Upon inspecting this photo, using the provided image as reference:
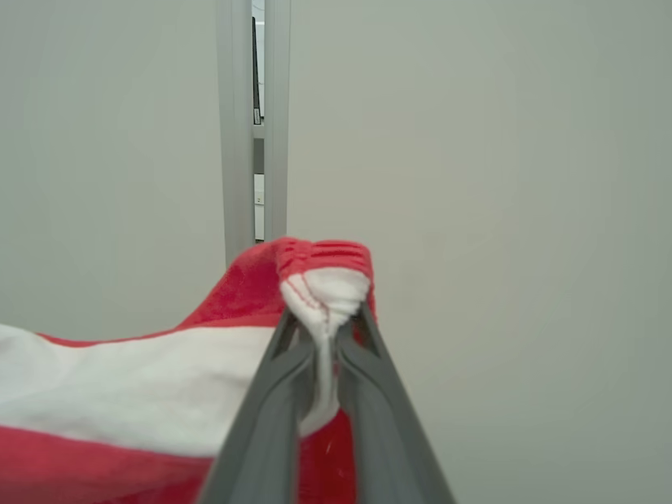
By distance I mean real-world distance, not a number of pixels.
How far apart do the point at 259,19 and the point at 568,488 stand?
71.8 centimetres

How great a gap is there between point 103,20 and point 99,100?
0.096 meters

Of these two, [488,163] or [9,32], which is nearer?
[488,163]

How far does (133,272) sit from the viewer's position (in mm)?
557

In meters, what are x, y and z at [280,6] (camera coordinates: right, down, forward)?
(-0.065, -0.288, 0.475)

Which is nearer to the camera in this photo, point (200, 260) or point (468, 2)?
point (468, 2)

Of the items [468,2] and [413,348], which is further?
[413,348]

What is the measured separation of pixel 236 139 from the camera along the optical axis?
50.1 centimetres

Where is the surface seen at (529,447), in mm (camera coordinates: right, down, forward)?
(253, 256, 531)

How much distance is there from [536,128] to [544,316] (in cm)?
21.5

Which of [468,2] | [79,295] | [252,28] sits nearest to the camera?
[468,2]

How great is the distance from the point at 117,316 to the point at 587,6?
696mm

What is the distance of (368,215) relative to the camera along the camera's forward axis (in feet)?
1.614

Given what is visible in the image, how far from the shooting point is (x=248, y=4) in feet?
1.578

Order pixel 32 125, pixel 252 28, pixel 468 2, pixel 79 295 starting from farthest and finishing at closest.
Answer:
pixel 79 295 → pixel 32 125 → pixel 252 28 → pixel 468 2

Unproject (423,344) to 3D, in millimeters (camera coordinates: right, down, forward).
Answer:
(111, 119, 517)

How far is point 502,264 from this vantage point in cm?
48.2

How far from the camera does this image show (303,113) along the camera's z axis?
483mm

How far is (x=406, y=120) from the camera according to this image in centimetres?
46.9

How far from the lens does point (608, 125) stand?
1.450 ft

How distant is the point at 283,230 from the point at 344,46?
8.84 inches

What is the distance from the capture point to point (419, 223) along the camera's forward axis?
48.6 centimetres

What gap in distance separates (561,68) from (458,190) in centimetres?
15.9
